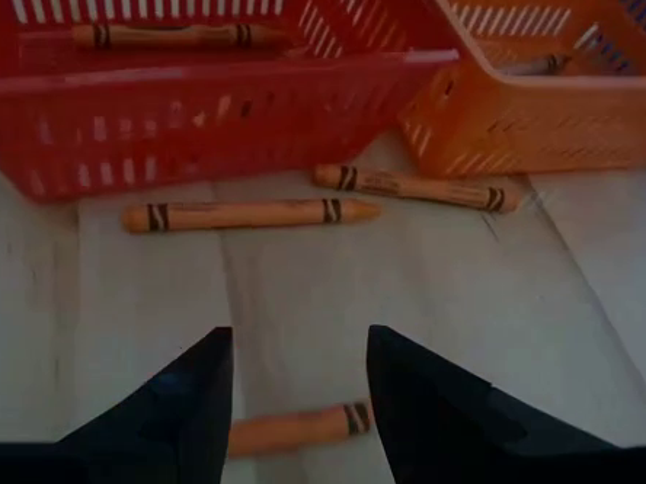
Input: which object is farther from the fingertips, the red basket at (95, 122) or the orange basket at (621, 111)? just the name please.
Output: The orange basket
Input: right or left: where does the orange crayon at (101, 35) have to go to get to the orange basket at (621, 111)?
Output: Right
Input: To reach where the orange crayon sits, must the red basket at (95, 122) move closer to the camera or farther from the camera?
Output: Farther
Input: If you start at the orange crayon and move toward the red basket at (95, 122) in the picture, do you go down or up?
Output: Down
